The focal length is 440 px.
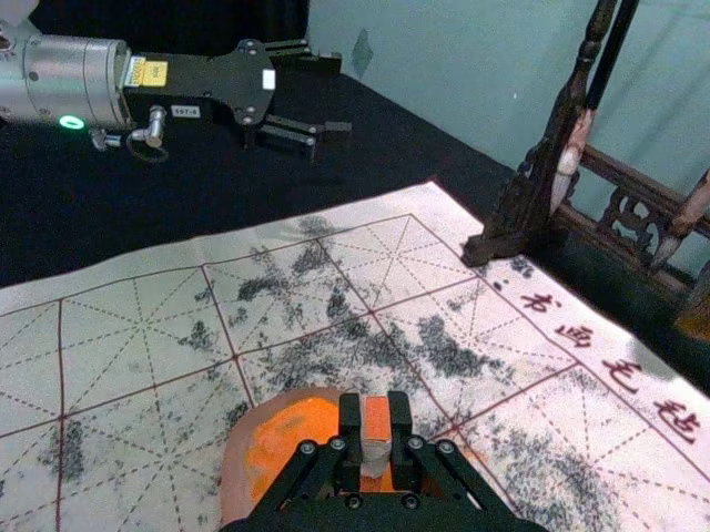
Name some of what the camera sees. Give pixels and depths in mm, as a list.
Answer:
- small block (377,421): 153 mm

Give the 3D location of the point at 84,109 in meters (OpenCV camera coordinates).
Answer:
(-0.168, -0.099, 0.273)

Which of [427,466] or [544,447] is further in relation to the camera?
[544,447]

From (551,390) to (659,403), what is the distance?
0.062 metres

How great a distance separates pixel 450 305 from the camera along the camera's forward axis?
0.321 metres

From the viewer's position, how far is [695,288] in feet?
0.719

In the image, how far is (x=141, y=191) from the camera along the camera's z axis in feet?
1.400

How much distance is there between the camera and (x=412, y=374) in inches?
10.74

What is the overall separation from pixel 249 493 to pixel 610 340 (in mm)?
249

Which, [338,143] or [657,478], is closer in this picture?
[657,478]

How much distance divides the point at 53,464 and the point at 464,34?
1.795ft

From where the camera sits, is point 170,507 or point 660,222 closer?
point 170,507

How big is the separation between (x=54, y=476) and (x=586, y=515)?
26.3cm

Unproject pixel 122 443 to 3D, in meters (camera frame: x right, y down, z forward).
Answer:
(-0.123, 0.095, 0.231)

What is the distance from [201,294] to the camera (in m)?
0.321

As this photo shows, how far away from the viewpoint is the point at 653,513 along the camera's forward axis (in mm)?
210

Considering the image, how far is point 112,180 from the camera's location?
0.440m

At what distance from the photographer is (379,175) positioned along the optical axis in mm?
474
